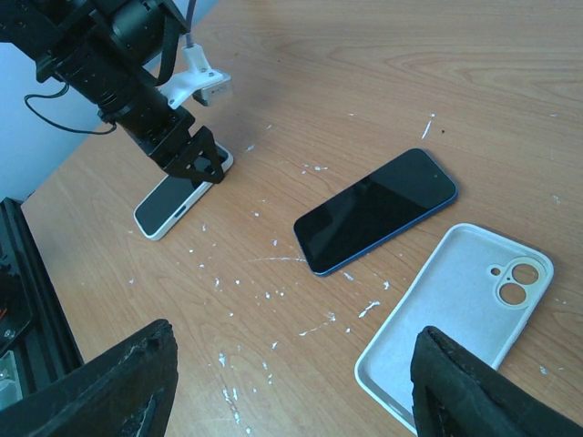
Taking depth into account, pixel (59,113) and pixel (159,25) are 0.565 m apart.
Measured from the camera, the closer of pixel (211,292) and pixel (332,309) is pixel (332,309).
The distance between the lens and pixel (23,104) is 0.694 m.
Looking through the camera, pixel (159,25) is about 0.312 m away.
